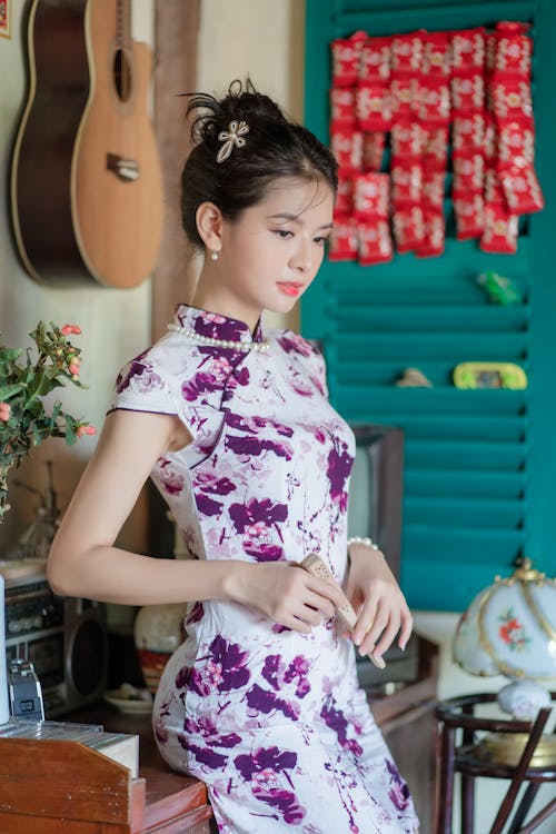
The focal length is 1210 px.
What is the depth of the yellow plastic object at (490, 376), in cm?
290.2
